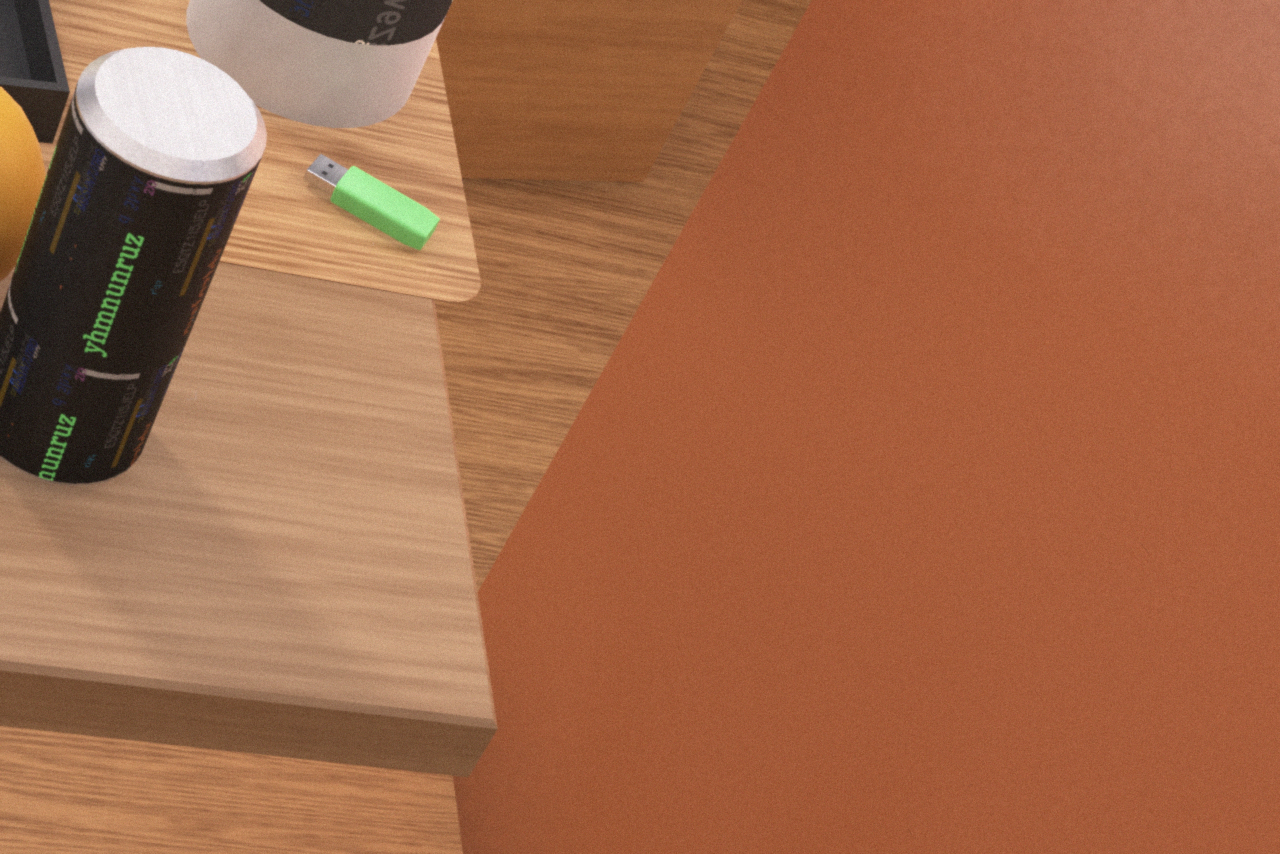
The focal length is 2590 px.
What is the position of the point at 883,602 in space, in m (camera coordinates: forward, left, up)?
(1.271, -0.120, -0.086)

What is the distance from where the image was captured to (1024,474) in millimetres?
1170

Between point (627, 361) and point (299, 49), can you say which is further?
point (627, 361)

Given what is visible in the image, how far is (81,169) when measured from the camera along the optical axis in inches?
27.39

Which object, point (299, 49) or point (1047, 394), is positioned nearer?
point (299, 49)

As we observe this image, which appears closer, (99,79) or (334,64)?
(99,79)

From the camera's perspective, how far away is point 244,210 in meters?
0.890

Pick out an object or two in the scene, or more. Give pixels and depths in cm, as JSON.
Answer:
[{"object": "plug", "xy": [373, 202], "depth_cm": 90.6}]

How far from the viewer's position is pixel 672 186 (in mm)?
2355

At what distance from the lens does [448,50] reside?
210.8cm

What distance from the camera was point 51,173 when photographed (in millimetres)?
712

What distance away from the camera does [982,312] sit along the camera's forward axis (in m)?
1.227

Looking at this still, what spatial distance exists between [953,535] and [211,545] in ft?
1.699

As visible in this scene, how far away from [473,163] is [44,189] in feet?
4.982

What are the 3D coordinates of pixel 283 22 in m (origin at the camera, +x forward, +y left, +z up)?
(0.907, 0.125, 0.142)

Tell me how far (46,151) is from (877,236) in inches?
22.33

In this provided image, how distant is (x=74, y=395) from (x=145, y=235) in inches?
2.60

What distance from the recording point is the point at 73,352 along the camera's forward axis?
0.732 meters
